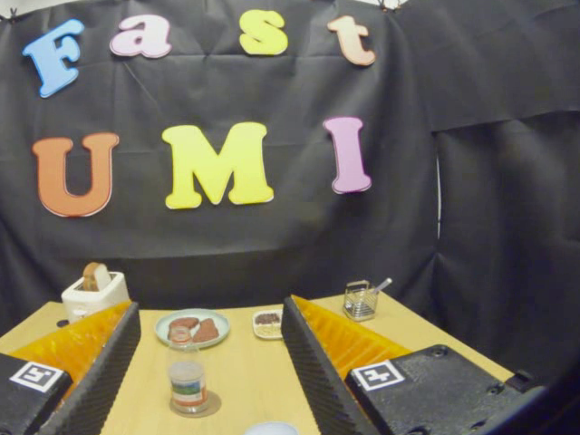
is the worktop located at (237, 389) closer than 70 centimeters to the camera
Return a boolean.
true
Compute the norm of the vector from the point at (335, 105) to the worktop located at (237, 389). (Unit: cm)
103.5 centimeters
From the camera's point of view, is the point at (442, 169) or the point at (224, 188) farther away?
the point at (442, 169)
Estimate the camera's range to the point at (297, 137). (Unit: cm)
98.1 centimeters
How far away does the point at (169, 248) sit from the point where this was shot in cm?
85.9 centimeters
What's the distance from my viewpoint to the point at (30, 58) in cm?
63.3 centimeters
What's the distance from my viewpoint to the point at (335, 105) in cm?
101.9 centimeters
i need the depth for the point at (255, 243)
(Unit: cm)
94.5 centimeters
